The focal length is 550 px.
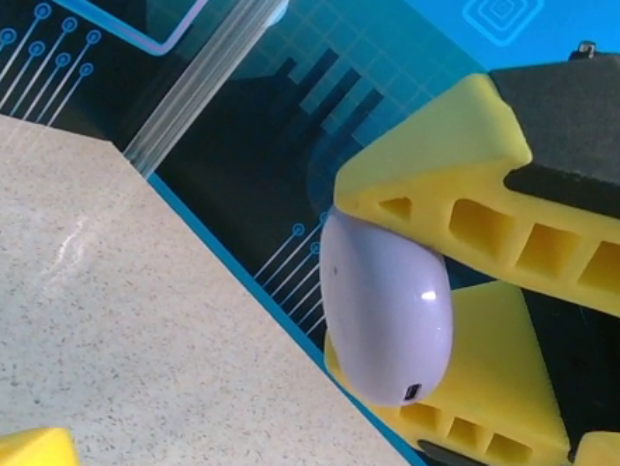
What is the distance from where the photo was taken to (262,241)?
0.78m

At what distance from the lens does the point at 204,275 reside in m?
0.66

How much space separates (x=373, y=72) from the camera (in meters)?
0.73

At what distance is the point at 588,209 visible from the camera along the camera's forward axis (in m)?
0.09

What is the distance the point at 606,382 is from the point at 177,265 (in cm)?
53.5

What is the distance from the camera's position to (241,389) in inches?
20.16

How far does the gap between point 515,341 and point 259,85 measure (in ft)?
2.28

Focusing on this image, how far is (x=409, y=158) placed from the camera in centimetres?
10.3

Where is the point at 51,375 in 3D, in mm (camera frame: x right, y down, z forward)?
(-173, 95, 361)

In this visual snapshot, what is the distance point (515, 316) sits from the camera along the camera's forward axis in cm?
15.7

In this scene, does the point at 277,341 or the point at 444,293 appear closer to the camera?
the point at 444,293

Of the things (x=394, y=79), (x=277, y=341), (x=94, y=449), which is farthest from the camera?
(x=394, y=79)

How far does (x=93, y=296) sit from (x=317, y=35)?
478mm

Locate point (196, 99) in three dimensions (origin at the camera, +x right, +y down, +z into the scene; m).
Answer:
(-0.164, -0.192, 0.800)

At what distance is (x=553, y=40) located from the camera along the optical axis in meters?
0.66

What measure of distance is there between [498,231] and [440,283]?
0.047 feet

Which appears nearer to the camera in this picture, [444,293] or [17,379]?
[444,293]

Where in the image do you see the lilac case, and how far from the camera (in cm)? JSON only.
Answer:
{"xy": [387, 299], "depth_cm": 10.2}
